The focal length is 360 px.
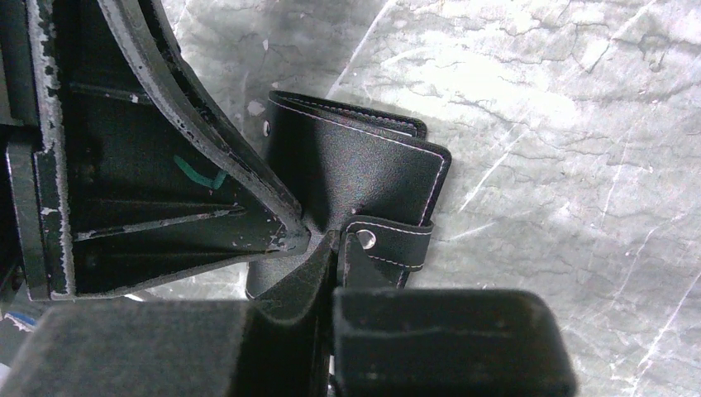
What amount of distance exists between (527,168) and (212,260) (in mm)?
128

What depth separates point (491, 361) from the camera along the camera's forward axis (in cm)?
3.0

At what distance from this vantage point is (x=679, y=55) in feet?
0.406

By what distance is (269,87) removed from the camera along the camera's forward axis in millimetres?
165

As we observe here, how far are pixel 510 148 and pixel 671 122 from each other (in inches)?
2.18

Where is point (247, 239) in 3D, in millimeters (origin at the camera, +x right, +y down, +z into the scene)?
(-40, 16, 132)

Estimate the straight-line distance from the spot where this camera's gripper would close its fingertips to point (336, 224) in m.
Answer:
0.011

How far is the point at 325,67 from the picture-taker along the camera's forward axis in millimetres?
156

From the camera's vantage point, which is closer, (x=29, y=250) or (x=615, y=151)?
(x=29, y=250)

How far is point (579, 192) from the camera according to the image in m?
0.145

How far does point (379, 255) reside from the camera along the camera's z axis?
0.155m

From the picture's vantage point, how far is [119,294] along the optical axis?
108 mm

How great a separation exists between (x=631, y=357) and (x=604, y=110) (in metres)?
0.112

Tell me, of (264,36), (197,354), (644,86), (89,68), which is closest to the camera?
(197,354)

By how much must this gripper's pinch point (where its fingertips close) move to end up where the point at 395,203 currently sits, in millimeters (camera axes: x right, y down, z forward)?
(22, -16, -2)

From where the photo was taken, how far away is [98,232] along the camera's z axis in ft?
0.316

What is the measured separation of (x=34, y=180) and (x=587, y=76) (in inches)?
6.79

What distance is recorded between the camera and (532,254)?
6.17 inches

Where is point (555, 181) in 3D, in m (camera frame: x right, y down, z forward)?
(0.081, -0.006, 0.146)

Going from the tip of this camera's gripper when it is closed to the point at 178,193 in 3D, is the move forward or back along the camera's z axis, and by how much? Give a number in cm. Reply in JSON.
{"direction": "back", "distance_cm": 3.8}

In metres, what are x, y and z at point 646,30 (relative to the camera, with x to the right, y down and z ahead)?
(0.101, -0.058, 0.124)

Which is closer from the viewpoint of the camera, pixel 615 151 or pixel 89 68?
pixel 89 68

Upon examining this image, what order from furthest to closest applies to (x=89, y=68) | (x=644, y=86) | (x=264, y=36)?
1. (x=264, y=36)
2. (x=644, y=86)
3. (x=89, y=68)

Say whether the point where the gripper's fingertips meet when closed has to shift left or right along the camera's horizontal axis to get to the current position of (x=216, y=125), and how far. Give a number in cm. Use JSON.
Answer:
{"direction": "left", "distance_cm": 4.5}

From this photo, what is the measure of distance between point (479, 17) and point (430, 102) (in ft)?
0.117

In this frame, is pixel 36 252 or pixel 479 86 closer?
pixel 36 252

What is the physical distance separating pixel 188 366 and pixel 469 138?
140 mm
